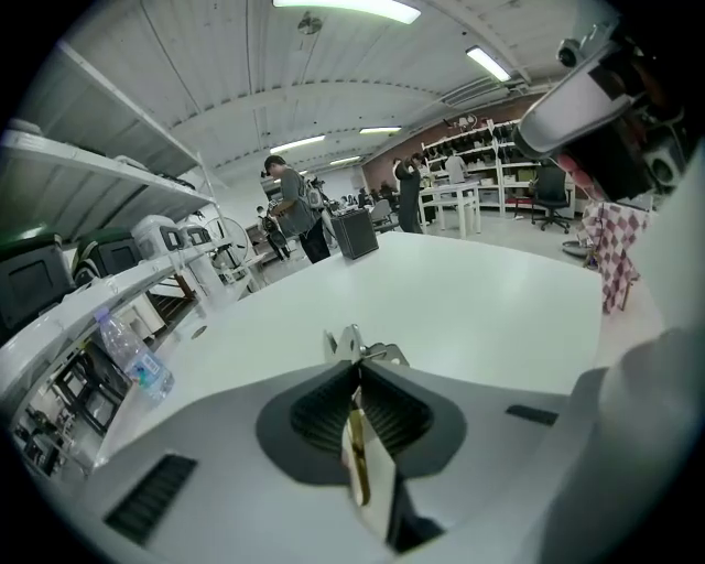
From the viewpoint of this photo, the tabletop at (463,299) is 19.7 centimetres away.
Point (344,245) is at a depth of 45.1 centimetres.
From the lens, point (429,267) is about 29.5 centimetres away.
